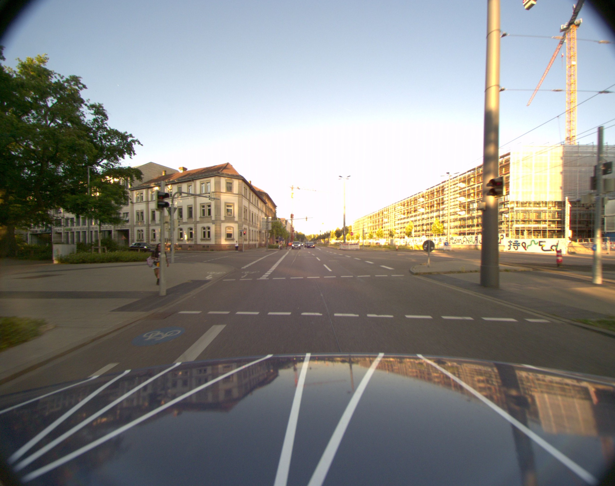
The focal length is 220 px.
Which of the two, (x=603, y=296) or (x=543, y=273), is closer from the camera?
(x=603, y=296)

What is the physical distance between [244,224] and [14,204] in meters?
25.8

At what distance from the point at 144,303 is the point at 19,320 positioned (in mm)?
2158

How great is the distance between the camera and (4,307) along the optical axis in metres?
5.47

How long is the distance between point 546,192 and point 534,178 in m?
3.76

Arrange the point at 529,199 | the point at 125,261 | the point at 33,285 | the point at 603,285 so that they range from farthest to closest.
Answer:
the point at 529,199 > the point at 125,261 > the point at 33,285 > the point at 603,285

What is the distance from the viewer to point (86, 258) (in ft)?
49.4

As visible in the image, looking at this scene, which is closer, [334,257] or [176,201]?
[334,257]

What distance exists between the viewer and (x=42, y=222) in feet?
80.2

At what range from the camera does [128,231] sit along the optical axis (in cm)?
4823

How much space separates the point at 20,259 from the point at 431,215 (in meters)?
87.3

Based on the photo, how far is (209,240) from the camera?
3507 cm

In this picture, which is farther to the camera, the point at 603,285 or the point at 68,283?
the point at 68,283

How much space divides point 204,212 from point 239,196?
10114 mm

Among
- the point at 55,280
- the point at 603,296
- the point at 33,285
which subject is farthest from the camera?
the point at 55,280

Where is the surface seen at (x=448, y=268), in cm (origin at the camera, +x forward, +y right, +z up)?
(1045, 675, -114)

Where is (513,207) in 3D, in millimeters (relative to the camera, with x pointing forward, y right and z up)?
(46756, 44374, 8259)

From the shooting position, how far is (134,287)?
7998 millimetres

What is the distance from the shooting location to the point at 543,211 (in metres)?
46.7

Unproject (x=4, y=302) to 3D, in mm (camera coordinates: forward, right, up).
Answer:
(5895, -8306, -1560)

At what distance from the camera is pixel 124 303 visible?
19.8ft

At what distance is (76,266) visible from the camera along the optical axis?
13900 mm

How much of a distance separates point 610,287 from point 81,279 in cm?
1895
